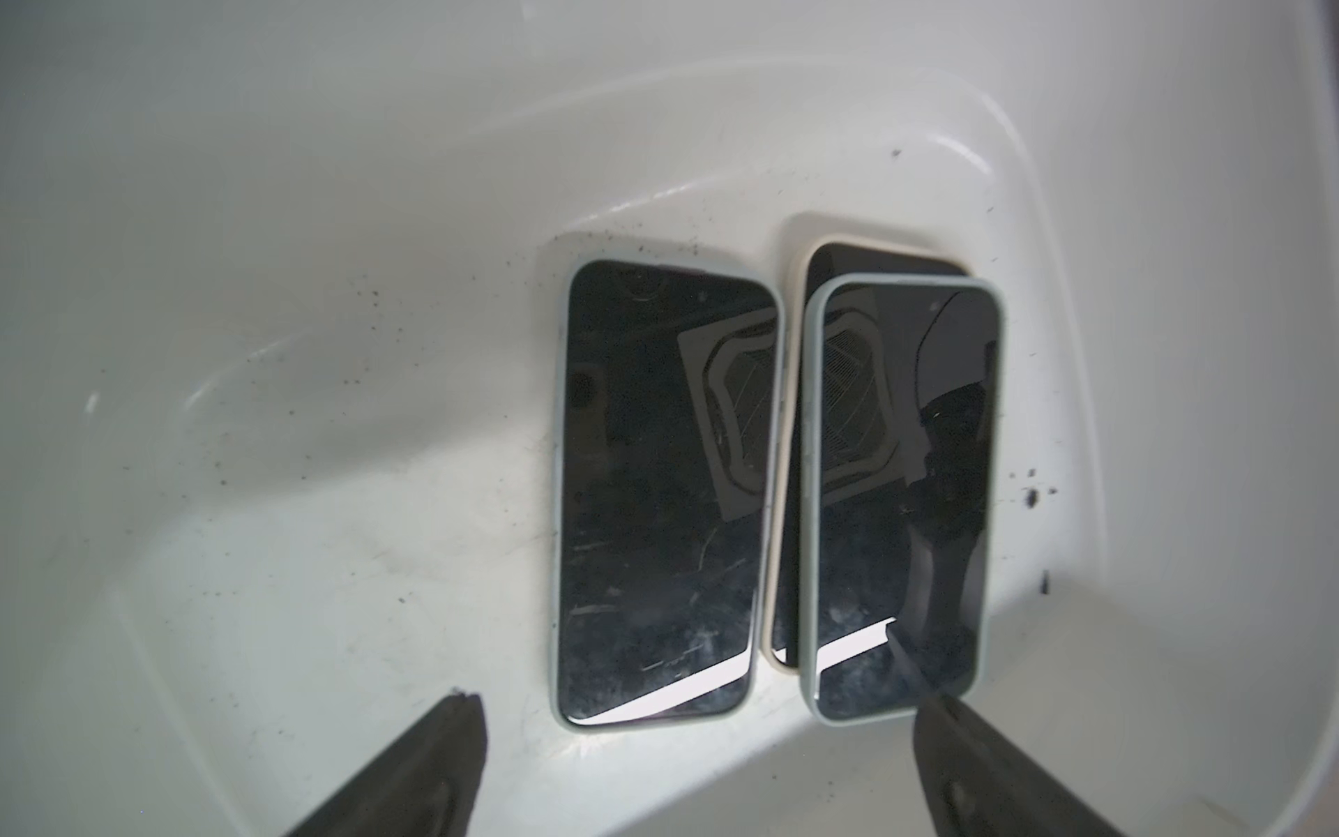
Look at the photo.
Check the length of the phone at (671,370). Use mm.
approximately 142 millimeters
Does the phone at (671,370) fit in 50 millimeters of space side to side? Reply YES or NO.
NO
